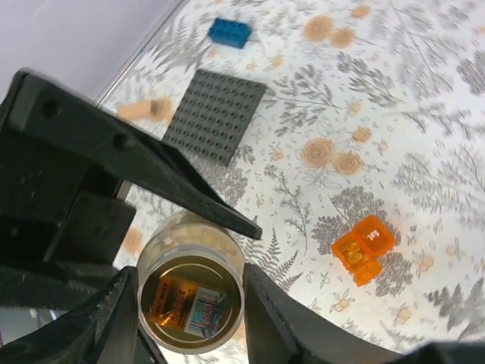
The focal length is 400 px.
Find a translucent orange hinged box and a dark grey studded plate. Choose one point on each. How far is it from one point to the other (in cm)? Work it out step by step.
Translucent orange hinged box: pixel (367, 242), depth ≈ 42.2 cm
Dark grey studded plate: pixel (220, 100), depth ≈ 58.4 cm
Offset in the image plane ≈ 25.0 cm
Depth offset = 58.4 − 42.2 = 16.2 cm
Straight-line distance = √(offset in the image plane² + depth offset²) = √(25.0² + 16.2²) = 29.8 cm
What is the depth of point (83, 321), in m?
0.090
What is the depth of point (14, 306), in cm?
17.5
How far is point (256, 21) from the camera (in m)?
0.592
